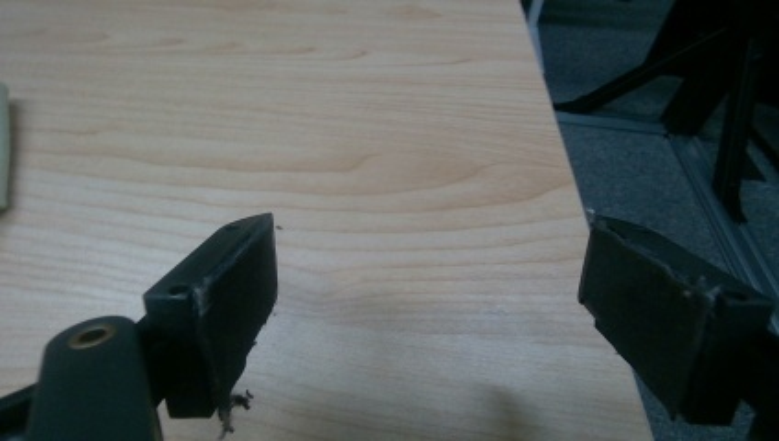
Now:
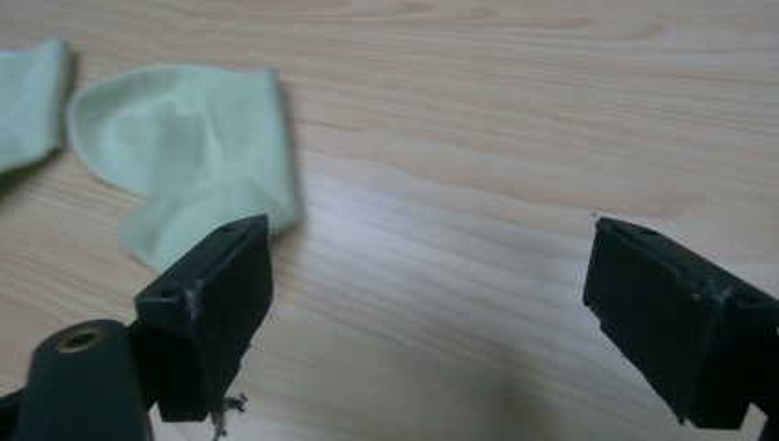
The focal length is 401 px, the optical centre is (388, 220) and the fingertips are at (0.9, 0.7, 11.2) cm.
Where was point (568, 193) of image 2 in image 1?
[276, 162]
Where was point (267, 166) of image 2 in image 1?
out of view
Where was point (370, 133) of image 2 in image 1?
[105, 134]
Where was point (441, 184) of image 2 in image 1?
[166, 167]
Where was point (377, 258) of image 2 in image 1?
[90, 231]
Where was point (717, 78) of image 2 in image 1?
[399, 81]
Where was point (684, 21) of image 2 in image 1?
[382, 48]
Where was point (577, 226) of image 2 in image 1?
[280, 184]
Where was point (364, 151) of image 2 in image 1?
[95, 149]
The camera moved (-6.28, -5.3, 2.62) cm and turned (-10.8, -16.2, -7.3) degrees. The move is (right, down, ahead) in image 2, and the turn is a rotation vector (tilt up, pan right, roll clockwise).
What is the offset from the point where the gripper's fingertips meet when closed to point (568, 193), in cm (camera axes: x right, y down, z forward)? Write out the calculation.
Match in image 1: (276, 162)
Lens distortion: small
Without the rotation = (276, 162) rotated by (10.8, 16.2, 7.3) degrees = (403, 78)
Shift in x = 403 − 568 = -165 px
Pixels from centre = 403 − 388 = 15 px
Depth = (focal length × move right − pixels from centre × move ahead) ÷ shift = (401 × (-6.28) − 15 × 2.62) ÷ (-165) = (-2518.28 − 39.3) ÷ (-165) = -2557.58 ÷ (-165) = 15.5 cm
Right of the camera = (x − centre x) × depth ÷ focal length = (568 − 388) × 15.5 ÷ 401 = 7.0 cm
Down from the camera = (y − centre y) × depth ÷ focal length = (193 − 220) × 15.5 ÷ 401 = -1.0 cm
Offset = (right, down, depth) − fingertips = (7.0, -1.0, 15.5) − (0.9, 0.7, 11.2) = (6.1, -1.7, 4.3) cm
Between the fingers? no
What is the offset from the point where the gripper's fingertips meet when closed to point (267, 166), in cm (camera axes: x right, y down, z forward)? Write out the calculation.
Match in image 1: out of view, so can't triangulate
Depth ≈ 17.8 cm
Right of the camera = (x − centre x) × depth ÷ focal length = (267 − 388) × 17.8 ÷ 401 = -5.4 cm
Down from the camera = (y − centre y) × depth ÷ focal length = (166 − 220) × 17.8 ÷ 401 = -2.4 cm
Offset = (right, down, depth) − fingertips = (-5.4, -2.4, 17.8) − (0.9, 0.7, 11.2) = (-6.3, -3.1, 6.6) cm
Between the fingers? no
